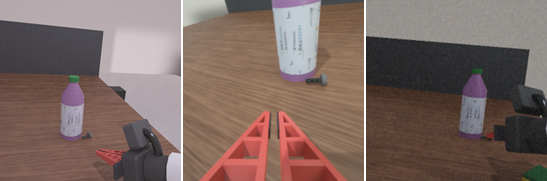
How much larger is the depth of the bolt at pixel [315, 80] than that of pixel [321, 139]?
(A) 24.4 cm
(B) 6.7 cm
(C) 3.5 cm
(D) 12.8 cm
(B)
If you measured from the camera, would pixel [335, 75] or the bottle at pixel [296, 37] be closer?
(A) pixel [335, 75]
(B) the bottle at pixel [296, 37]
(B)
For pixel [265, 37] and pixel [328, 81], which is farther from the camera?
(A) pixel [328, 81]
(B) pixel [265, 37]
(B)
